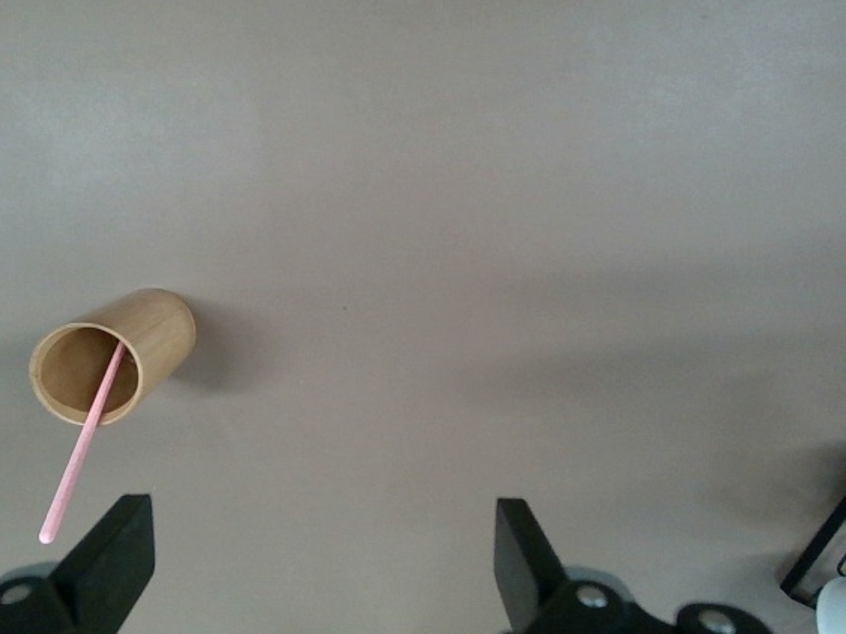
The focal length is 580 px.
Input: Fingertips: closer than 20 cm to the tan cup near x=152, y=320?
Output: No.
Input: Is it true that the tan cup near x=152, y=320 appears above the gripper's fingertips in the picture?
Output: Yes.
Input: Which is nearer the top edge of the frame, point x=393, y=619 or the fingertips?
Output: The fingertips.
